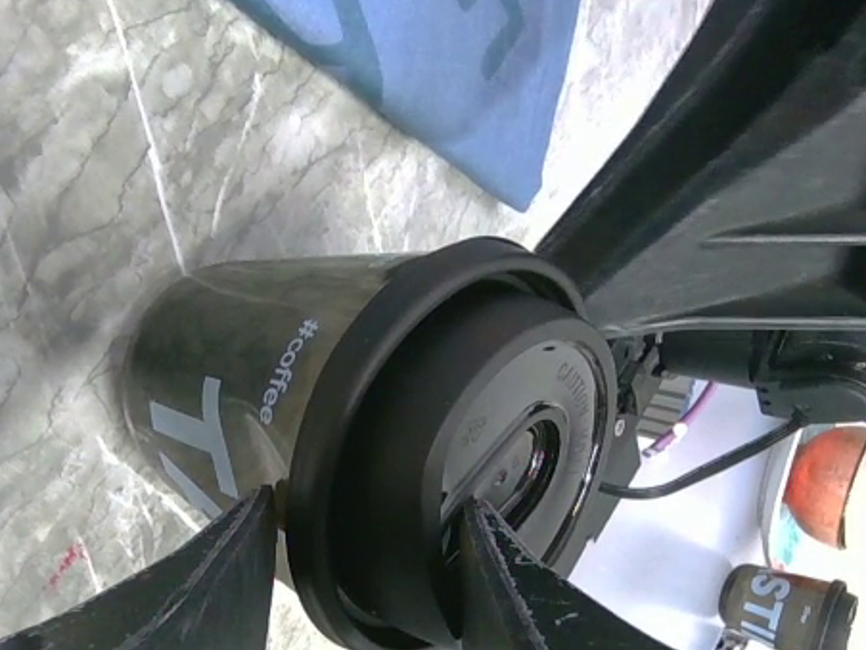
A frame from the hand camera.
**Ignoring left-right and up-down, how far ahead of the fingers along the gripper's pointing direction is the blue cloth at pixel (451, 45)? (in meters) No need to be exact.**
0.17 meters

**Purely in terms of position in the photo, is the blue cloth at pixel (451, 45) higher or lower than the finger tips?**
higher

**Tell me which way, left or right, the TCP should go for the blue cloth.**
right

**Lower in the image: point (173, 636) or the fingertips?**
point (173, 636)

